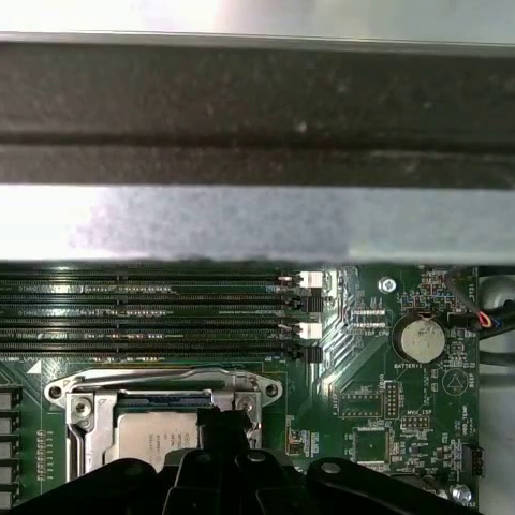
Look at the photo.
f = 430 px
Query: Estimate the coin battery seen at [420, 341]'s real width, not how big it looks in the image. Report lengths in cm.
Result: 2 cm
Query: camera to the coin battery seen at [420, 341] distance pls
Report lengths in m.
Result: 0.18 m
